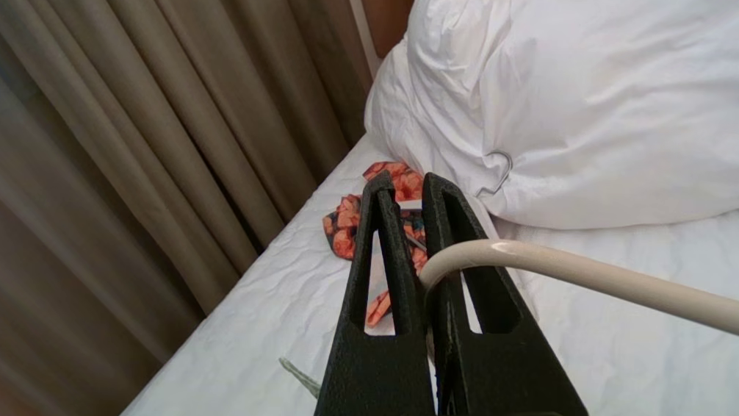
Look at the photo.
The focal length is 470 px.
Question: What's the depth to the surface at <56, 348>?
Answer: Maybe 1.38 meters.

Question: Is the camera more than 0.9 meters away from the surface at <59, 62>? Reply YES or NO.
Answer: YES.

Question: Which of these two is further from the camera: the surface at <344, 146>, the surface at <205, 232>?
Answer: The surface at <344, 146>, I'd say.

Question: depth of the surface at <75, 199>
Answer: Close to 1.40 meters.

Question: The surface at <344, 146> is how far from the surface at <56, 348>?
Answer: Around 1.27 meters.

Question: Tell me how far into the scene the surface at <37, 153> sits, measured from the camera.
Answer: Close to 1.31 meters.

